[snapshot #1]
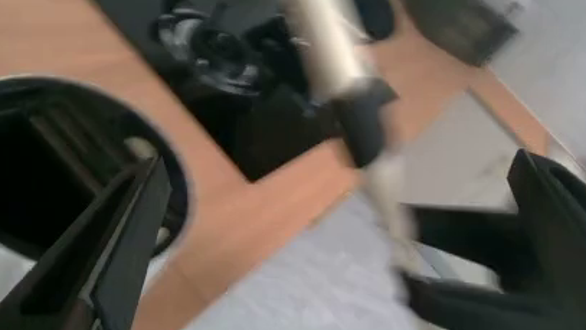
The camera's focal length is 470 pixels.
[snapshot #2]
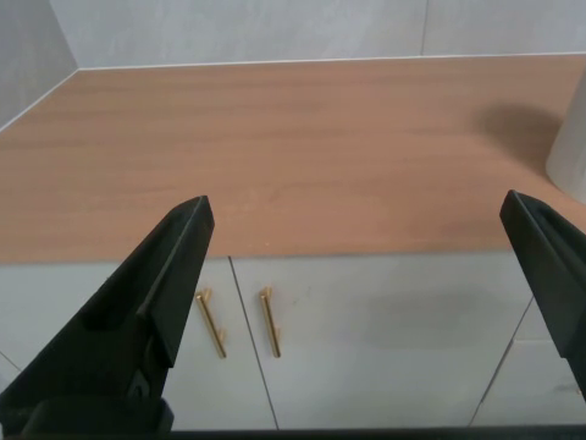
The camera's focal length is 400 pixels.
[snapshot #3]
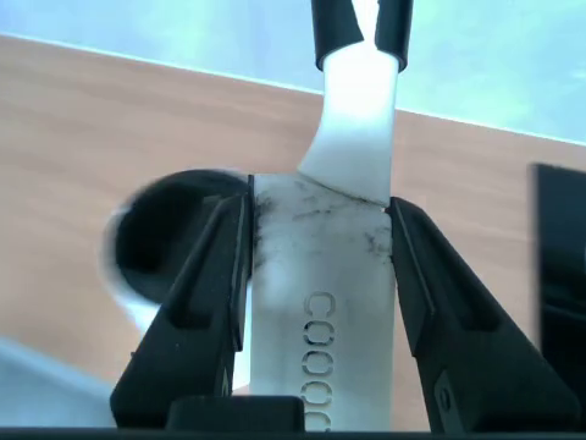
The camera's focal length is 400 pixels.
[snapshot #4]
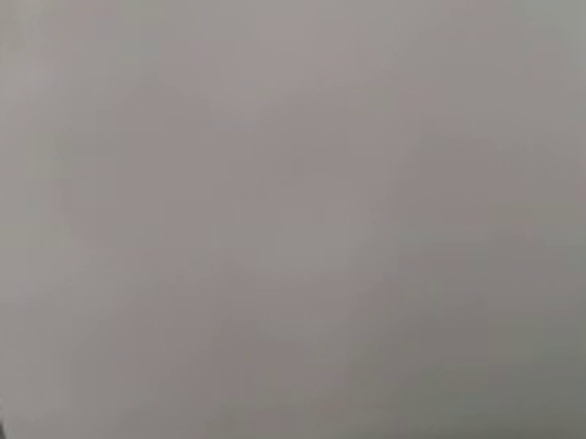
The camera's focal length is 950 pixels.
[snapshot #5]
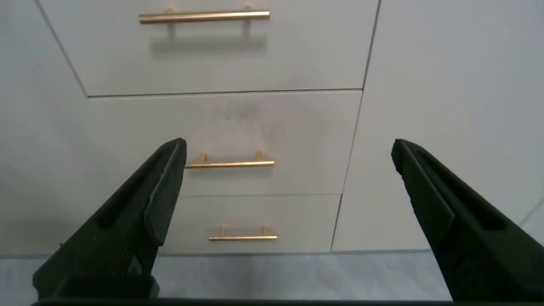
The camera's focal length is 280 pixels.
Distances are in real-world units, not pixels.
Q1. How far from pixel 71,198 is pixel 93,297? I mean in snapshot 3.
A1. Best guess: 0.21 m.

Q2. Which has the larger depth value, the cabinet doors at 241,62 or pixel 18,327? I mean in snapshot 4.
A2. Pixel 18,327, I'd say.

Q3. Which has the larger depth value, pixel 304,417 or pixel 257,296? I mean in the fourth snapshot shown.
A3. It's pixel 304,417.

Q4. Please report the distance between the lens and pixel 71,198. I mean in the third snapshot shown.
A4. I'd say 0.65 m.

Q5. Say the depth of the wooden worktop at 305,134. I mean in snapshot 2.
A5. Around 0.63 m.

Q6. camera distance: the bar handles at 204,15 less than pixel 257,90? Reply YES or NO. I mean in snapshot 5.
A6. YES

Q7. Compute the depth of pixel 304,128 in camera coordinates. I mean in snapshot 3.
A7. Maybe 0.73 m.

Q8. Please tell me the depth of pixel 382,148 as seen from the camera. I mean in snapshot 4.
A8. Depth: 0.41 m.

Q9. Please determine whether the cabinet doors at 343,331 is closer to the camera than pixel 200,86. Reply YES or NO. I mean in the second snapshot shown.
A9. YES

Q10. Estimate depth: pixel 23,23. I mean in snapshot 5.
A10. It's roughly 0.32 m from the lens.

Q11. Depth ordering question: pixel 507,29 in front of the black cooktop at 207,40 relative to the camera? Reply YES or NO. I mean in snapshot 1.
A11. NO

